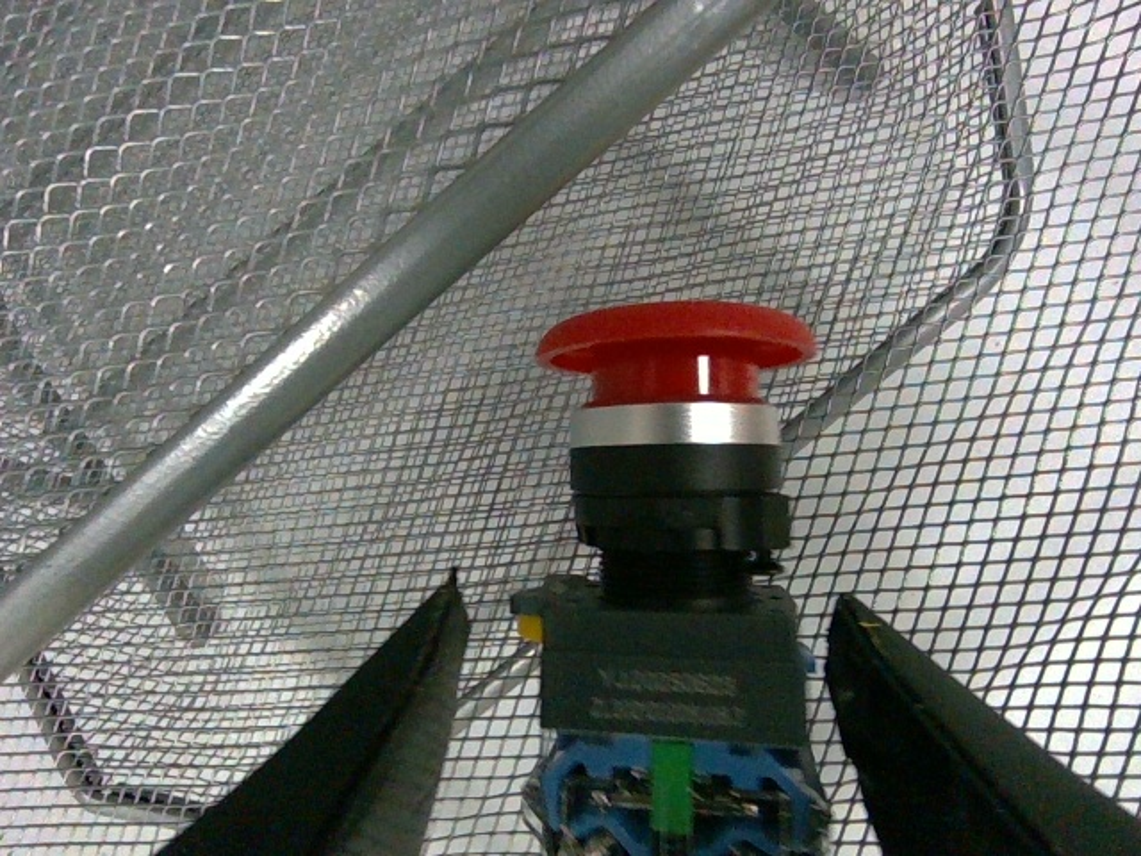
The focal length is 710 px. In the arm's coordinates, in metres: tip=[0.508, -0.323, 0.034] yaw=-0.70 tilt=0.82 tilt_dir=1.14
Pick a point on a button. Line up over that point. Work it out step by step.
Button: pixel (678, 359)
Spot straight below the gripper: (632, 588)
Error right in the picture ≈ 0.009 m
Error up in the picture ≈ 0.028 m
Picture right, in the arm's axes = (cos(yaw), sin(yaw)) = (cos(-0.70), sin(-0.70)) = (0.765, -0.644)
Picture up, in the arm's axes = (-sin(yaw), cos(yaw)) = (0.644, 0.765)
Move = error right · picture right + error up · picture up = 0.009 · (0.765, -0.644) + 0.028 · (0.644, 0.765) = (0.025, 0.016) m
New position = tip + move = (0.508, -0.323) + (0.025, 0.016) = (0.533, -0.307) m
Length of the move = √(0.025² + 0.016²) = 0.030 m
Lined up already (within 0.02 m)? 0.030 ≥ 0.02, so no
